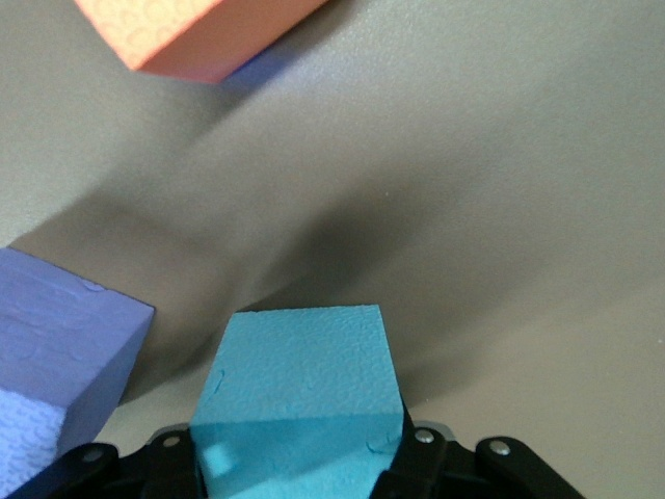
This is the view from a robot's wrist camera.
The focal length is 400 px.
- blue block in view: True
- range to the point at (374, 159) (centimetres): 13.7
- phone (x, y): Not in this picture
